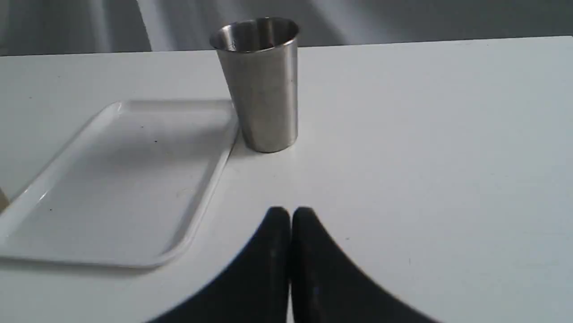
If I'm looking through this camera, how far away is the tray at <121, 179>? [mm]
~421mm
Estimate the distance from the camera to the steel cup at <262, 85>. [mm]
~383mm
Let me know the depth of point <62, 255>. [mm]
~337mm
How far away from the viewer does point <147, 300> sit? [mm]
~298mm
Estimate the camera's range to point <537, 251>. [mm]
~308mm
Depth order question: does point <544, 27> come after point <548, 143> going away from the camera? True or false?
True
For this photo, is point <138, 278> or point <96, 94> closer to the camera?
Point <138, 278>
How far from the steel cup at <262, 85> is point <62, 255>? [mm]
~228mm
